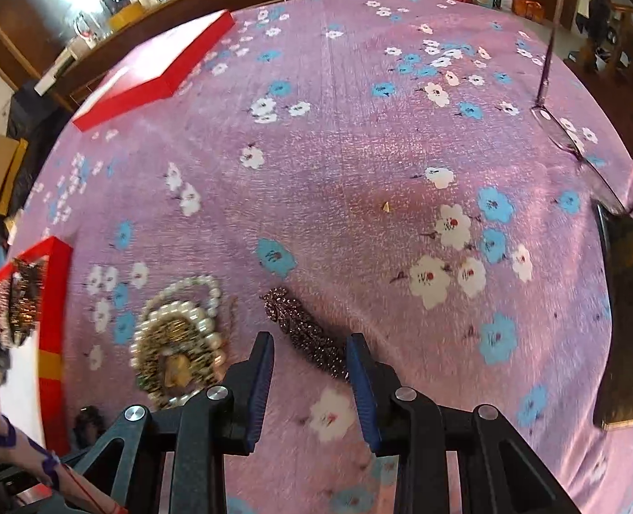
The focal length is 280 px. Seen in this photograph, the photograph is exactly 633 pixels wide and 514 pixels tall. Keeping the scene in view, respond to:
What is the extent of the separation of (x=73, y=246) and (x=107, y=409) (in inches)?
6.81

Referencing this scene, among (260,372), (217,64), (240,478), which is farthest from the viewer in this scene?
(217,64)

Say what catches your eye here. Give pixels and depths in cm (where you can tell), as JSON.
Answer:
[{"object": "black phone", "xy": [627, 317]}, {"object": "red box lid", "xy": [154, 73], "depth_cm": 25.1}, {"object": "dark beaded hair clip", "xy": [304, 326], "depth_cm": 14.0}]

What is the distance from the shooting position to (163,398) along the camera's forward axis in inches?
5.11

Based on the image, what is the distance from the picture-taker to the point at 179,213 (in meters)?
0.187

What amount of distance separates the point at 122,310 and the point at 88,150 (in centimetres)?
29.1

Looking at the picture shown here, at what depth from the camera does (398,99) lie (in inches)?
7.67

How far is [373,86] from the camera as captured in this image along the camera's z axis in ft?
0.678

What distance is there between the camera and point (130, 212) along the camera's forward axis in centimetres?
20.2

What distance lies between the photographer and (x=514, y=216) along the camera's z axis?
140 millimetres

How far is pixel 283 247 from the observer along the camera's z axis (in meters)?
0.159

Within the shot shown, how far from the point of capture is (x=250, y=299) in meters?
0.151

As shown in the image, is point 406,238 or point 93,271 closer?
point 406,238

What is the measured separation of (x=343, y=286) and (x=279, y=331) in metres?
0.041

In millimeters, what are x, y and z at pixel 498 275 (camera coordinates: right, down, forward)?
(101, 9, 131)

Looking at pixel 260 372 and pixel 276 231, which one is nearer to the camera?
pixel 260 372

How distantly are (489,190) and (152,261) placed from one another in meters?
0.235

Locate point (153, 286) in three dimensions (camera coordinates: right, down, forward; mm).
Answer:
(-113, 19, 169)
